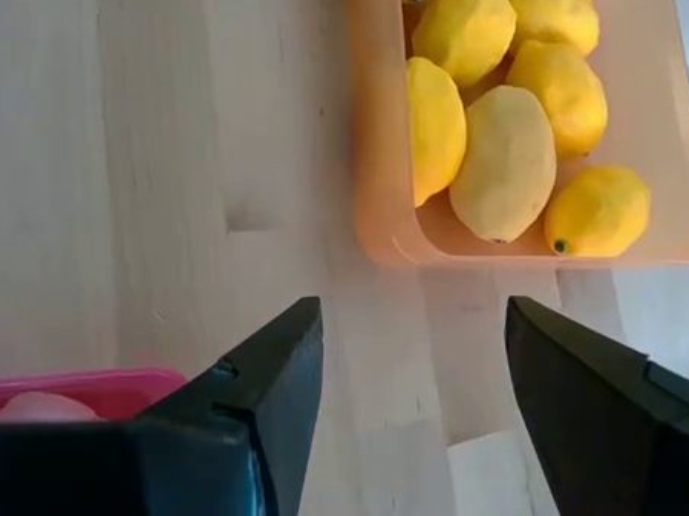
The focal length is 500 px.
Relative to the jaws, the side-to-side position of the yellow lemon at <466, 28> is 0.04 m to the right.
The yellow lemon at <466, 28> appears at a camera distance of 0.25 m.
